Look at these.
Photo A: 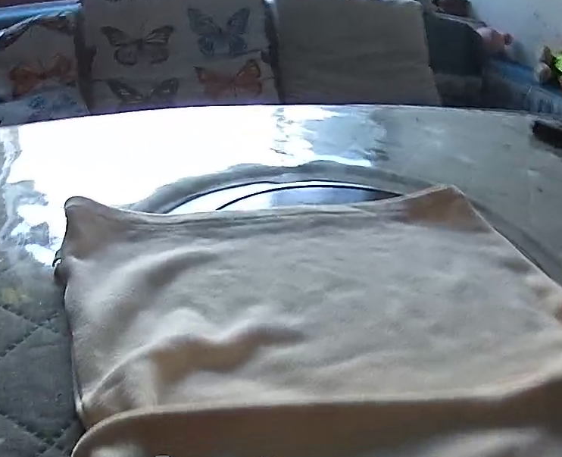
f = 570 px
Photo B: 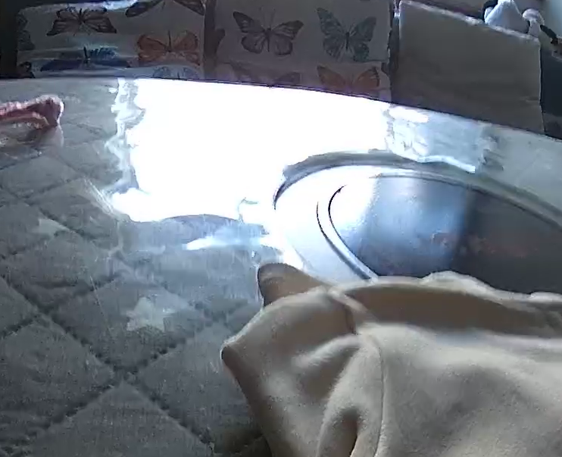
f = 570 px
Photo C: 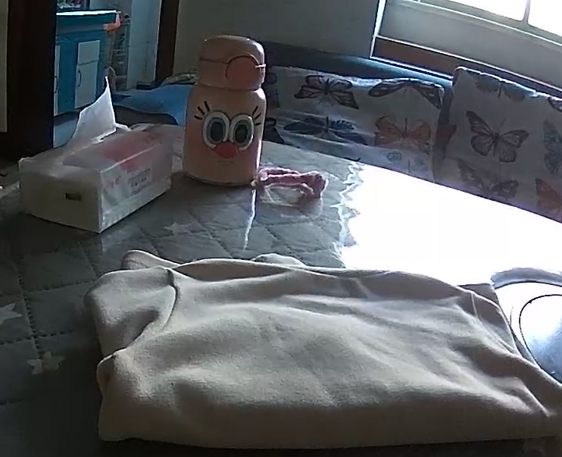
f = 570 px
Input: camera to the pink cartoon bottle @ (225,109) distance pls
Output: 0.55 m.
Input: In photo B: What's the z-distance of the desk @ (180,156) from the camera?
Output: 0.42 m.
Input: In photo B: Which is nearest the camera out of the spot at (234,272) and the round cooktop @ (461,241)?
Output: The spot at (234,272).
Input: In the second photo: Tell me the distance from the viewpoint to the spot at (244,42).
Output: 1.79 m.
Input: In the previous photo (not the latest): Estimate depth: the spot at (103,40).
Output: 1.67 m.
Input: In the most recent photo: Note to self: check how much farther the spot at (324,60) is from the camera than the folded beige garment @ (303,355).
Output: 1.74 m.
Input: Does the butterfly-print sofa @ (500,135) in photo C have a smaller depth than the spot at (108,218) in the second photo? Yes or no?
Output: No.
